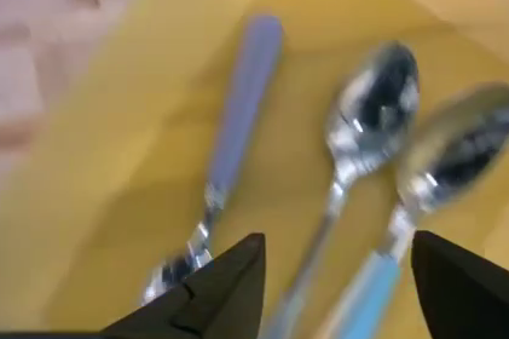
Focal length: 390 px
> What is the two-direction offset between the gripper axis and the all-metal spoon at (368, 97)?
0.018 meters to the right, then 0.031 meters up
> Does the extended centerline of the gripper come within 0.02 meters of the lavender handle at (231, 116)?
No
> Describe the move, relative to the hand, that would put the fingertips at the blue-and-orange handle at (359, 322).
0.016 meters to the right, then 0.072 meters down, then 0.055 meters forward
